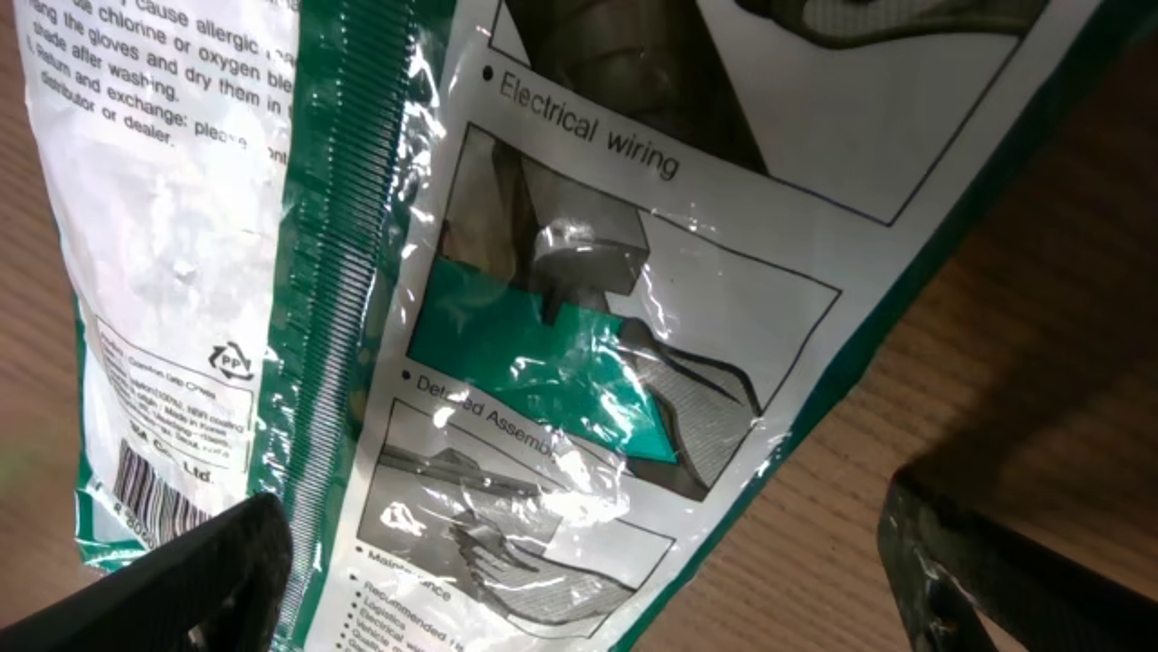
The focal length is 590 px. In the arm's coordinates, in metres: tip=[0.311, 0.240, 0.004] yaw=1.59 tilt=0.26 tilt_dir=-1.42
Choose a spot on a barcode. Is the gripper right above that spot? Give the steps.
Barcode: at (156, 480)
Spot straight below the gripper: (581, 514)
Gap right in the image ≈ -0.092 m
Gap up in the image ≈ -0.011 m (measured in the arm's xy plane; from this camera angle, the point appears above the landing spot)
Image right, in the arm's axes = (cos(yaw), sin(yaw)) = (cos(1.59), sin(1.59)) = (-0.019, 1.000)
Image up, in the arm's axes = (-sin(yaw), cos(yaw)) = (-1.000, -0.019)
Move = gap right × image right + gap up × image up = -0.092 × (-0.019, 1.000) + (-0.011) × (-1.000, -0.019) = (0.013, -0.092) m
New position = tip + move = (0.311, 0.240) + (0.013, -0.092) = (0.324, 0.148) m
Distance to move = √(0.013² + (-0.092)²) = 0.093 m
Lined up (within 0.02 m)? 0.093 ≥ 0.02, so no
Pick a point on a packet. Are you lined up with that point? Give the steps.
Packet: at (541, 310)
Spot straight below the gripper: (581, 514)
Gap right in the image ≈ -0.005 m
Gap up in the image ≈ 0.039 m
Image right, in the arm's axes = (cos(yaw), sin(yaw)) = (cos(1.59), sin(1.59)) = (-0.019, 1.000)
Image up, in the arm's axes = (-sin(yaw), cos(yaw)) = (-1.000, -0.019)
Move = gap right × image right + gap up × image up = -0.005 × (-0.019, 1.000) + 0.039 × (-1.000, -0.019) = (-0.039, -0.006) m
New position = tip + move = (0.311, 0.240) + (-0.039, -0.006) = (0.272, 0.234) m
Distance to move = √((-0.039)² + (-0.006)²) = 0.039 m
Lined up (within 0.02 m)? 0.039 ≥ 0.02, so no
